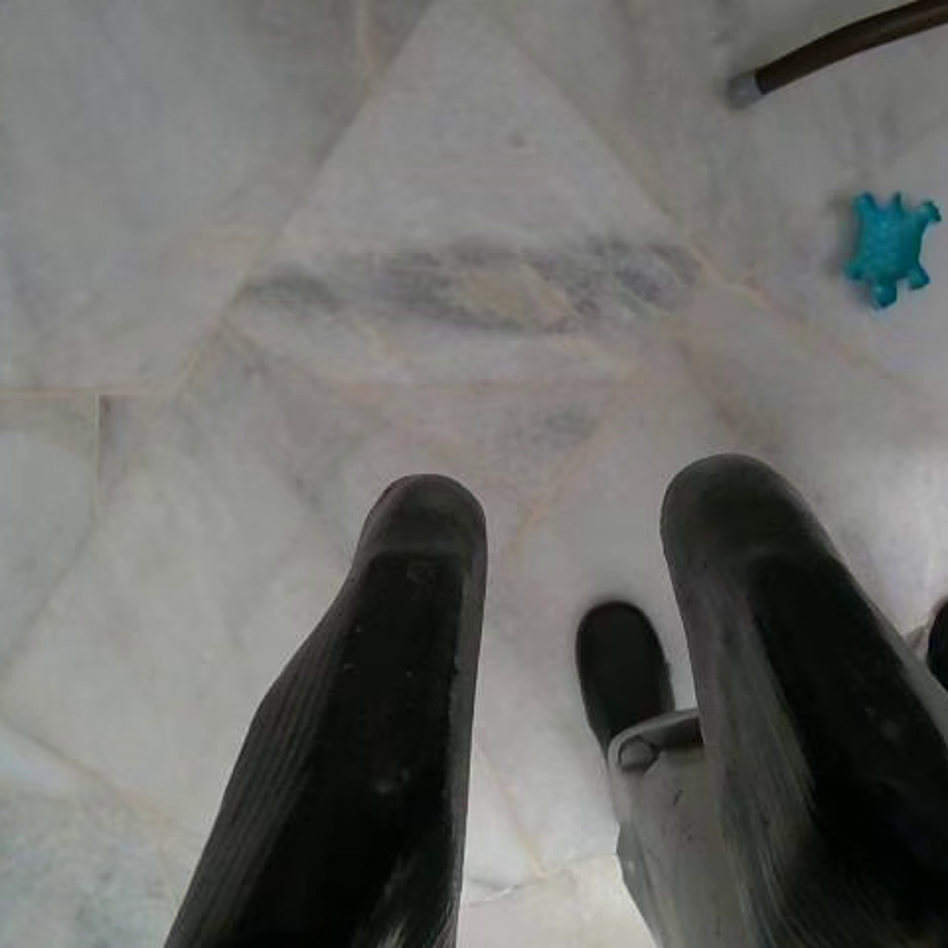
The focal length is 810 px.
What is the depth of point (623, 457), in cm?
64.9
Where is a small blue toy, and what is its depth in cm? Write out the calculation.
Pixel: (887, 247)
Edge pixels: (885, 308), (899, 194)
Size in pixels = √((899 − 885)² + (308 − 194)²) = 115 px
Real size ≈ 9.1 cm
Distance = focal length × real size / size in pixels = 810 × 9.1 / 115 = 64.1 cm
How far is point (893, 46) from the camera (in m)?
0.650
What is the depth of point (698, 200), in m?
0.653
